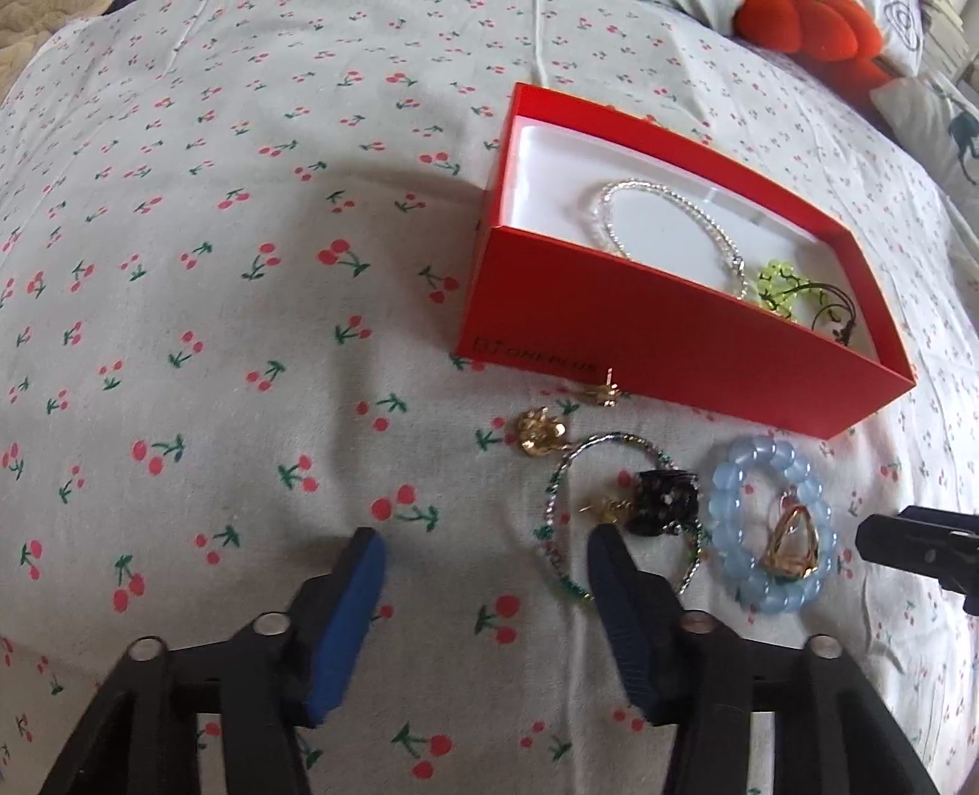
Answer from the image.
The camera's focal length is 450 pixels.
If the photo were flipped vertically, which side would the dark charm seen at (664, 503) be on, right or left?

right

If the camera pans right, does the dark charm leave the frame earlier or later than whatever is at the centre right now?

later

